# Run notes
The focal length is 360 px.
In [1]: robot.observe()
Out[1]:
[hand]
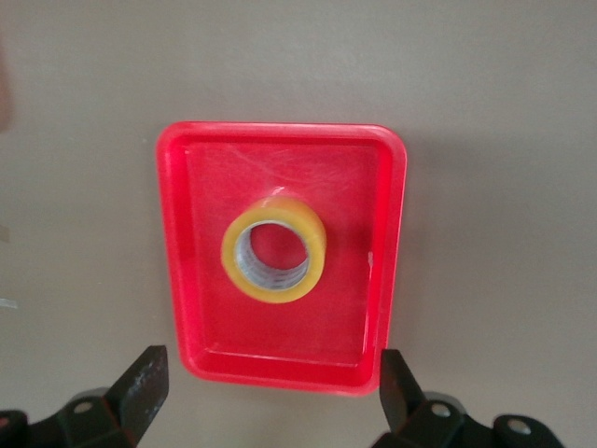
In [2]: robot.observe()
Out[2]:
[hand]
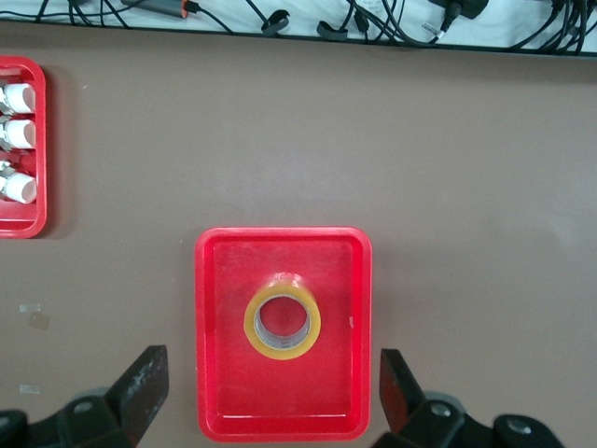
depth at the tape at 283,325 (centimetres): 57.6
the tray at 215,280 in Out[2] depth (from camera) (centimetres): 57.1
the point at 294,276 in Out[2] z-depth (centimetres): 57.2
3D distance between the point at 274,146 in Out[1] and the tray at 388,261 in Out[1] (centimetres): 18.1
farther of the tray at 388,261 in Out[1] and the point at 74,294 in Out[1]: point at 74,294 in Out[1]
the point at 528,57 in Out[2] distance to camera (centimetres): 56.5
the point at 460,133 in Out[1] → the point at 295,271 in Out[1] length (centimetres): 23.7
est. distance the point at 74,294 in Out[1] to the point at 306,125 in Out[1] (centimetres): 40.4
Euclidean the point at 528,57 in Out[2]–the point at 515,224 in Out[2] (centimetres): 26.5
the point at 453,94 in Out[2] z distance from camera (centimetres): 56.5
